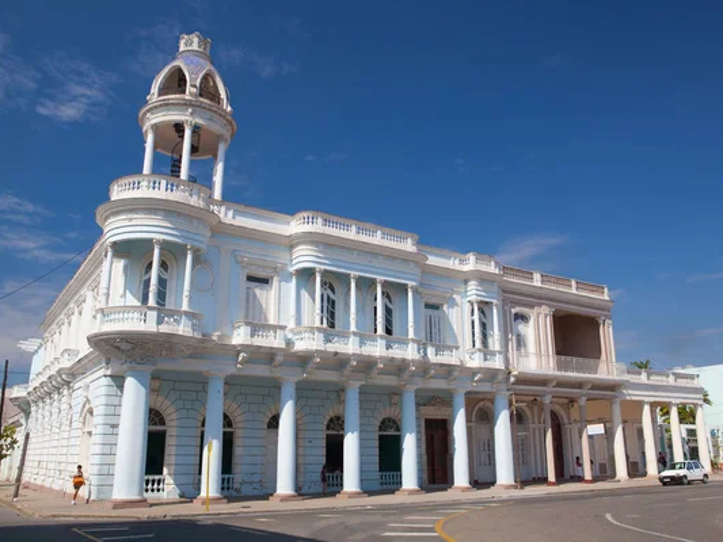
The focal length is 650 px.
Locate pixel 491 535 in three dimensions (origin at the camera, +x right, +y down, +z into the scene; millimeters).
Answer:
(2625, 5345, 13121)

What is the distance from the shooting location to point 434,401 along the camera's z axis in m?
31.7

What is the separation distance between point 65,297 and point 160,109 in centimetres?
1433

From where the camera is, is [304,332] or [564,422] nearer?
[304,332]

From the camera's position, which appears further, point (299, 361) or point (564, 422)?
point (564, 422)

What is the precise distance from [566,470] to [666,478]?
628 centimetres

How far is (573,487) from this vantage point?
31.2m

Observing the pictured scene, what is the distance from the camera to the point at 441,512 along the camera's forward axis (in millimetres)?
19014

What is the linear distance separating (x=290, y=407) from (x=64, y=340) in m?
17.1

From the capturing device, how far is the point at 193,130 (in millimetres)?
28211

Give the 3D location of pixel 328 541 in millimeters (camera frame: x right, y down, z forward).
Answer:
(-631, 5247, 12645)

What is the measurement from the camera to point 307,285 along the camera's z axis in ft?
88.5

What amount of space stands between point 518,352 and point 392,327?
26.5 feet

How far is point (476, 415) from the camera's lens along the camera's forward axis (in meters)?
34.5

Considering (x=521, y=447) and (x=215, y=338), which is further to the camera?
(x=521, y=447)

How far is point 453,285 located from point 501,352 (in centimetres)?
397

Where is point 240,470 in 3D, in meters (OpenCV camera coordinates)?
(-4.62, 7.66, 25.00)

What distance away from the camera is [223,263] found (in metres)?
25.2

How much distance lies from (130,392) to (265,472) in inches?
272

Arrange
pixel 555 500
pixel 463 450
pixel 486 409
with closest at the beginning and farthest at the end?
1. pixel 555 500
2. pixel 463 450
3. pixel 486 409

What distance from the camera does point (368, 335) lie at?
26702 mm

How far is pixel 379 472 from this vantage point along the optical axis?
2909cm

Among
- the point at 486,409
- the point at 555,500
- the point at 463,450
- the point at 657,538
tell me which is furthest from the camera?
the point at 486,409
